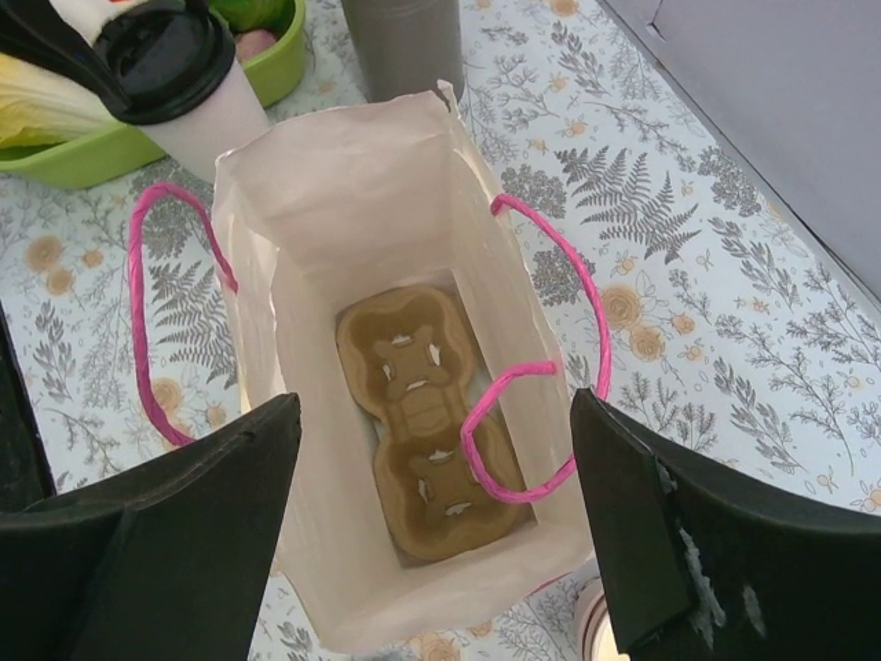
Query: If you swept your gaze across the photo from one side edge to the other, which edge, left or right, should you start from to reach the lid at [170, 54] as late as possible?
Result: right
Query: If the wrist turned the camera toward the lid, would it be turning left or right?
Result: left
